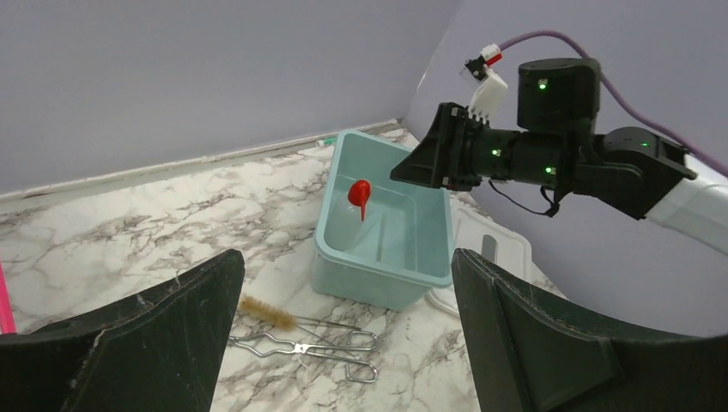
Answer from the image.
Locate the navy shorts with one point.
The camera can't see the navy shorts from here.

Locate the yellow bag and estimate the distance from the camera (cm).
I can't answer that: there isn't a yellow bag in the photo.

